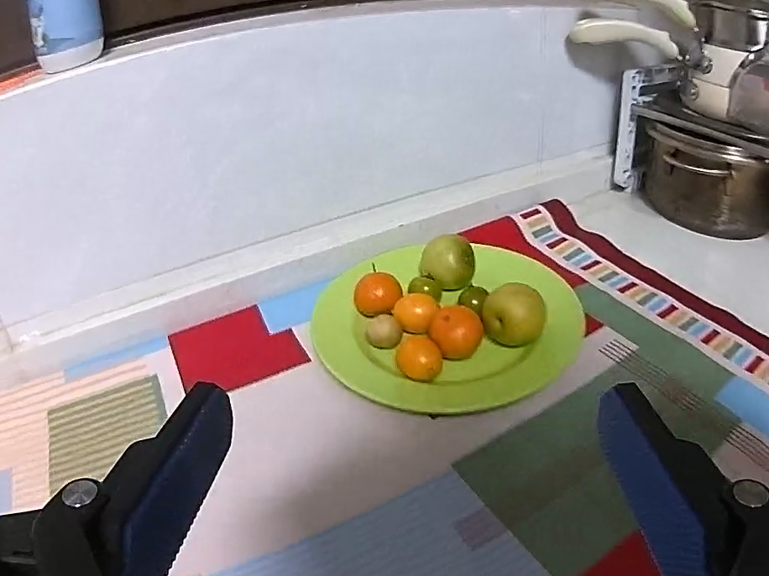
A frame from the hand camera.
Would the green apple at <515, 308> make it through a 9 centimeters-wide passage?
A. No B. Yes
B. Yes
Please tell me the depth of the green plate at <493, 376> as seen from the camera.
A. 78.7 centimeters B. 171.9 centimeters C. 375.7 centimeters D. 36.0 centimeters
D. 36.0 centimeters
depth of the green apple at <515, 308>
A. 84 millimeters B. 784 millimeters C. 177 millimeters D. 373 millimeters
D. 373 millimeters
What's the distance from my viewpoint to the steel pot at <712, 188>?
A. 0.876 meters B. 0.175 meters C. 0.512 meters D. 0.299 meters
C. 0.512 meters
